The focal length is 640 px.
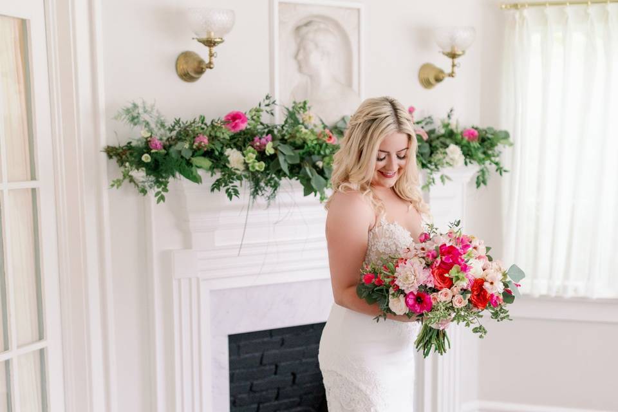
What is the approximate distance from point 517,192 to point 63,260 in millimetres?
2527

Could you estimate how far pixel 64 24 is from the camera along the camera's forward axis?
9.09 ft

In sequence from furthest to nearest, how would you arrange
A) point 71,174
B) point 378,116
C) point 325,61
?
point 325,61 → point 71,174 → point 378,116

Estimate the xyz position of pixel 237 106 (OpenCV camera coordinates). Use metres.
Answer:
(-0.36, -0.50, 3.20)

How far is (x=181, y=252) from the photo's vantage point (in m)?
3.10

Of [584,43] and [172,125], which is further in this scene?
[584,43]

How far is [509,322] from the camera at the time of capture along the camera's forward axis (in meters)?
3.96

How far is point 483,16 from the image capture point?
379 centimetres

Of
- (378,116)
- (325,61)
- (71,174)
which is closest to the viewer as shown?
(378,116)

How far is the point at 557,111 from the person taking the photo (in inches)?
145

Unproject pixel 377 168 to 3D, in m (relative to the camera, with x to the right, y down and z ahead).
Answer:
(0.26, -0.14, 2.42)

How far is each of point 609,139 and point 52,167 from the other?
9.75 ft

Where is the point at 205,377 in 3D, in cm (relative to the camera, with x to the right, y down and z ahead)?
(-53, 88, 326)

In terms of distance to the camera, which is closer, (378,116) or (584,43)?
(378,116)

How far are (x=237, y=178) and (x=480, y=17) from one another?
1.87 m

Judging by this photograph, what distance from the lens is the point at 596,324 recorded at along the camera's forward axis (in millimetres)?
3840

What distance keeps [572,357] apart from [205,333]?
89.4 inches

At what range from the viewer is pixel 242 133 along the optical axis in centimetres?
301

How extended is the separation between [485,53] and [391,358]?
7.16ft

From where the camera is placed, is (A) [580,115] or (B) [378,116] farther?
(A) [580,115]

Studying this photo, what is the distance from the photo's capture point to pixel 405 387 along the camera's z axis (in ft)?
8.18

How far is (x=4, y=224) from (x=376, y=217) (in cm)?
155

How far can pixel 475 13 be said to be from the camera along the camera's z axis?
3.77 meters
